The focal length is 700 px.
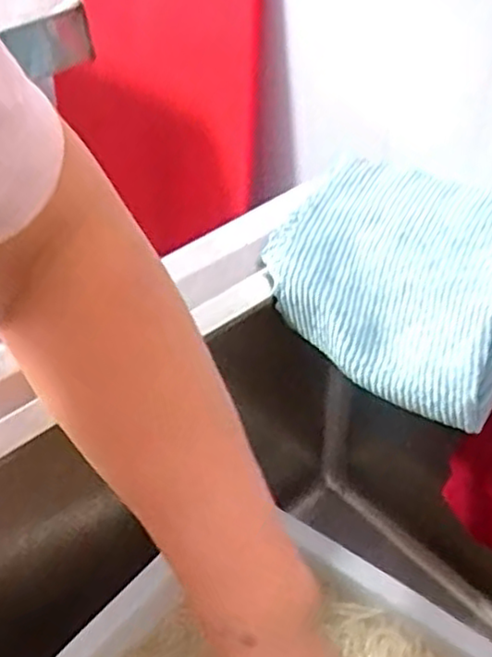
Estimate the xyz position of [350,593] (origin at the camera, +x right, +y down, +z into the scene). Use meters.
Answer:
(0.068, 0.173, 0.434)

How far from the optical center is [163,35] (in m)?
0.916

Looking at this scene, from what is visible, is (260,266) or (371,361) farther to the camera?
(260,266)

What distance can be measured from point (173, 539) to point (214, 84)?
0.711m

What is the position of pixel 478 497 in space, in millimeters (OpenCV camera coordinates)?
(148, 108, 431)

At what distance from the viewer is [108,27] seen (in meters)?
0.969

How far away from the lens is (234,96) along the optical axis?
2.838 feet

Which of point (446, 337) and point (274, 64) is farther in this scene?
point (274, 64)

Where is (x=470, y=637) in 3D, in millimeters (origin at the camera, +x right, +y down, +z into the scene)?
(137, 187, 398)

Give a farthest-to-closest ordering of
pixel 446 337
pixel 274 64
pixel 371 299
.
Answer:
pixel 274 64 → pixel 371 299 → pixel 446 337

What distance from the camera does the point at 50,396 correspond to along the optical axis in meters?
0.295

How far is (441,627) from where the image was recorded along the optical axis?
406mm

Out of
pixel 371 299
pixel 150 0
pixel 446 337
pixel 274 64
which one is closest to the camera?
pixel 446 337

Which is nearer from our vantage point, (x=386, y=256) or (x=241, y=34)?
(x=386, y=256)

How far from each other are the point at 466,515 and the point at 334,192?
23.2 cm

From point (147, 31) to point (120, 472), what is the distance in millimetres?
774

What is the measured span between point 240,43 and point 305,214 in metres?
0.434

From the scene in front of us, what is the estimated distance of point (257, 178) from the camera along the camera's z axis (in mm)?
891

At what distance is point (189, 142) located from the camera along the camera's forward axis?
0.948 m

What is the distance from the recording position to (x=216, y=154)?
920 millimetres

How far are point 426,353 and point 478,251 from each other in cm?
7.1

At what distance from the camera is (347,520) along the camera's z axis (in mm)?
586

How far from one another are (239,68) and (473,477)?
0.582 meters
